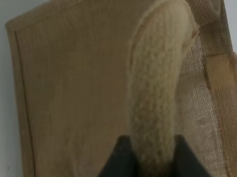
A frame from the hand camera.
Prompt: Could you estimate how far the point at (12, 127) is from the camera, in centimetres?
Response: 39.4 centimetres.

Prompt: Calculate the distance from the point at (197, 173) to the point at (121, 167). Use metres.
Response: They're about 0.020 metres apart.

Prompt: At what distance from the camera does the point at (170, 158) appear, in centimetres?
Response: It's about 10.1 centimetres away.

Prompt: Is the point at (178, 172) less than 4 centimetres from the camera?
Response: no

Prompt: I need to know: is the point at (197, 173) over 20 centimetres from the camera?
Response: no

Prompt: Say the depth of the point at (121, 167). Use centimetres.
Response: Around 9.8 centimetres.

